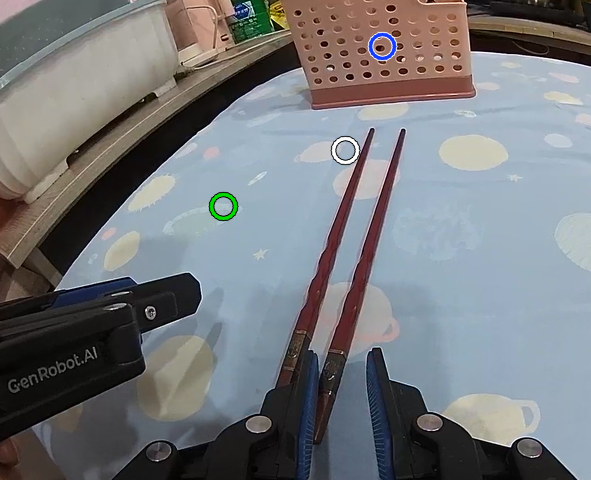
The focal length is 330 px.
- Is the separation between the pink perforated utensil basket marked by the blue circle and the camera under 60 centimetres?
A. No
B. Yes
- B. Yes
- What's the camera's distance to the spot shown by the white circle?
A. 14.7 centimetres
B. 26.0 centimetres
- B. 26.0 centimetres
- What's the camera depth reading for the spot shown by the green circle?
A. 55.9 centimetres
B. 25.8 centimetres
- B. 25.8 centimetres
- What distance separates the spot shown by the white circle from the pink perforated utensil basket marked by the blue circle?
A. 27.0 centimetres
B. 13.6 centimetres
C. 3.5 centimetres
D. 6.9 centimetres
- B. 13.6 centimetres
